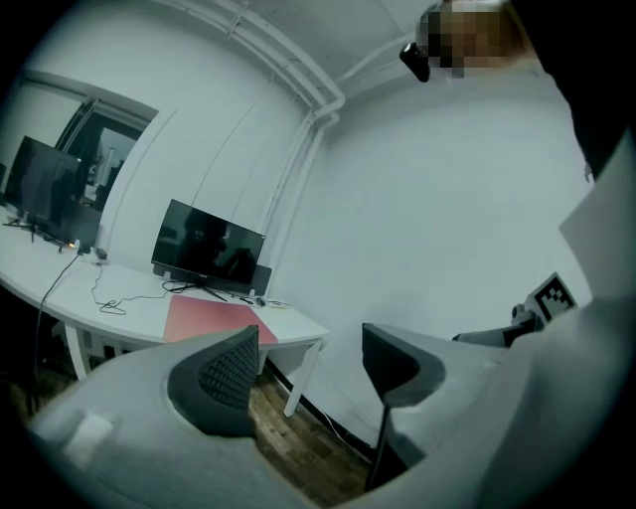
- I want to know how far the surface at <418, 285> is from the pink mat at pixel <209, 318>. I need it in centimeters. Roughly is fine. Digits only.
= 108
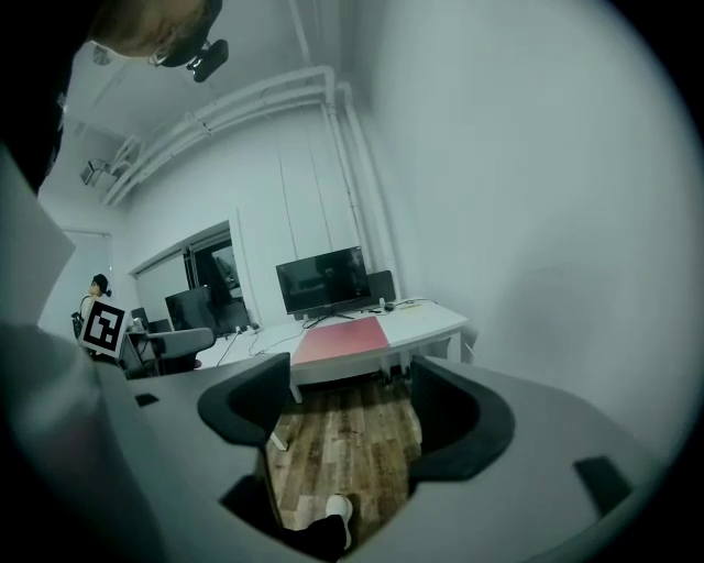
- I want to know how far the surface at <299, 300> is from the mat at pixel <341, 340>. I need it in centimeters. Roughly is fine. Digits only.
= 50
